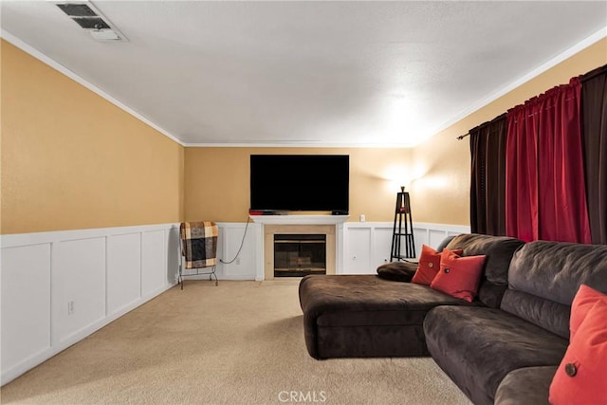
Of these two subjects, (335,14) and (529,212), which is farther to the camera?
(529,212)

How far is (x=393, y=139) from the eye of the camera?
5656 millimetres

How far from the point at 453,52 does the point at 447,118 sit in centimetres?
192

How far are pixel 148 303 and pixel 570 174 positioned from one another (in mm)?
4453

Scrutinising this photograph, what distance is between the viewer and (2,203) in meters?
2.32

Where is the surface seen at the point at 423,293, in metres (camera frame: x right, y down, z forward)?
(0.98, 0.74, 2.90)

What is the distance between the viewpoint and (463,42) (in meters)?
2.47

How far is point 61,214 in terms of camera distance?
2.87 meters

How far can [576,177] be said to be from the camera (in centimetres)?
250

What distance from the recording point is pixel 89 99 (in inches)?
130

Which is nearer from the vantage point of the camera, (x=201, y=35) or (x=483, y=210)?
(x=201, y=35)

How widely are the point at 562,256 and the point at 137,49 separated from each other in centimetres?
312

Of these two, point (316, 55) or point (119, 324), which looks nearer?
point (316, 55)

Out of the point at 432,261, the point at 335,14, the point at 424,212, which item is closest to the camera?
the point at 335,14

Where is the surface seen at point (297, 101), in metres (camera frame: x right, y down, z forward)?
(-0.07, -1.07, 3.77)

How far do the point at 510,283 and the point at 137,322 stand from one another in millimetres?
3365

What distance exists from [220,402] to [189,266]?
11.2 ft

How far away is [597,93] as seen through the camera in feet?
7.58

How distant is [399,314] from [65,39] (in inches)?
121

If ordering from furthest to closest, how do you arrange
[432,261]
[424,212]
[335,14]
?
[424,212] → [432,261] → [335,14]

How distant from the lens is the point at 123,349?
2.88 m

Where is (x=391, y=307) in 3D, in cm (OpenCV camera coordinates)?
(66, 79, 268)

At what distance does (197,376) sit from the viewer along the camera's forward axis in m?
2.41
